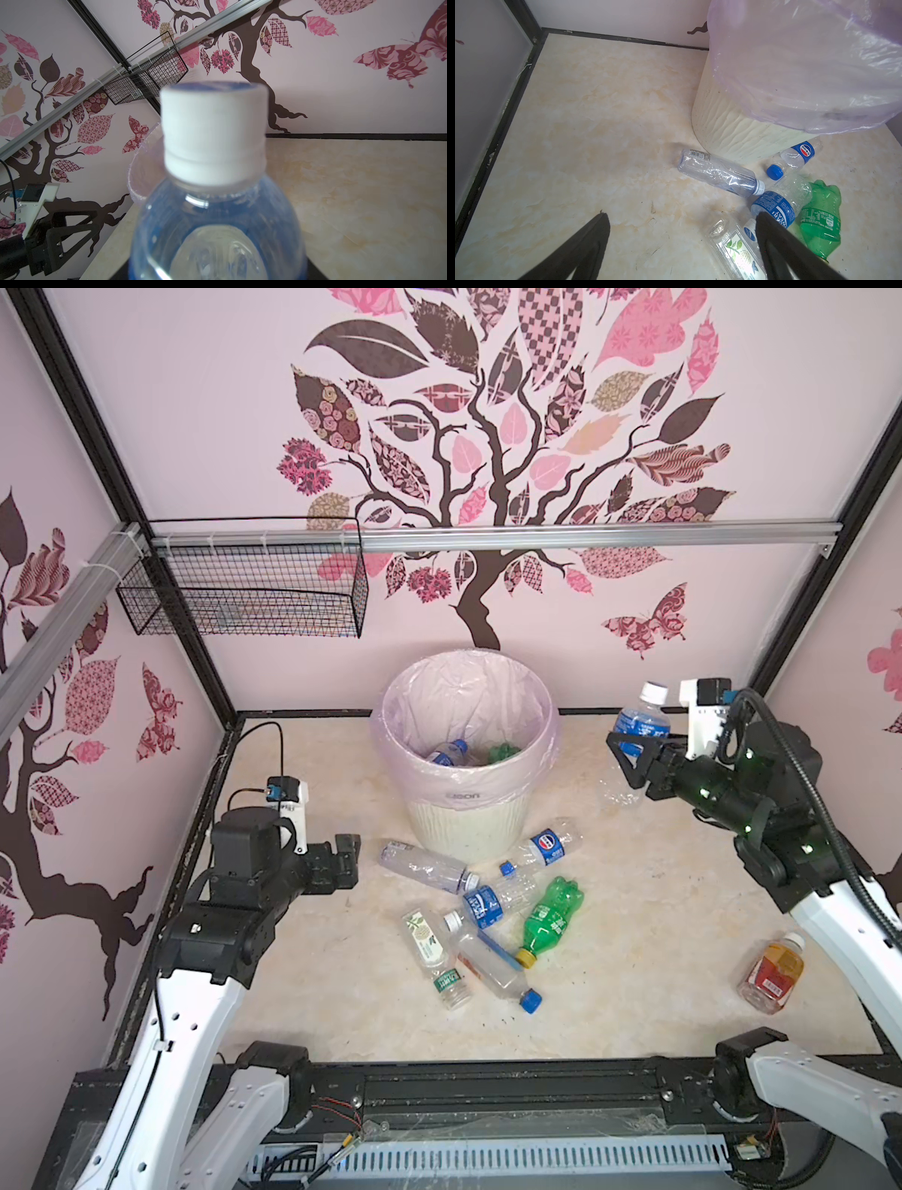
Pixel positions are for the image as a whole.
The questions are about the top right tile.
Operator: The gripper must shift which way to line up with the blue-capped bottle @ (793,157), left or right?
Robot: My answer: right.
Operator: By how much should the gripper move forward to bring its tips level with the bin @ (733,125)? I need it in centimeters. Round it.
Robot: 17 centimeters in the pointing direction.
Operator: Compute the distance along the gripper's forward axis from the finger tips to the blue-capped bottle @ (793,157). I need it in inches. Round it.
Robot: 9 inches along the approach axis.
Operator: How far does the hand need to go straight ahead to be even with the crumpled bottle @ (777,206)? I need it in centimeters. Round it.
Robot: Roughly 14 centimeters ahead of the tips.
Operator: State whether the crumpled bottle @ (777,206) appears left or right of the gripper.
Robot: Right.
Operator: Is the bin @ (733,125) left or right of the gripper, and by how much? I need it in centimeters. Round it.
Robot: Roughly 9 centimeters right for the bin @ (733,125).
